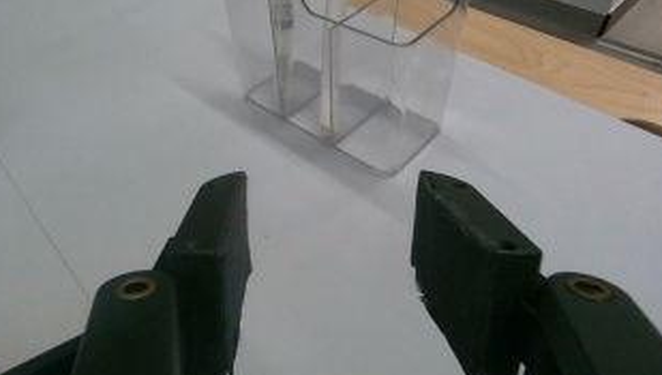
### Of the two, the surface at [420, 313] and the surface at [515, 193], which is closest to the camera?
It looks like the surface at [420, 313] is nearer.

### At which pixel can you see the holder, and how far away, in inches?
[348, 46], 8.8 in

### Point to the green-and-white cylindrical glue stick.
There isn't a green-and-white cylindrical glue stick in this view.

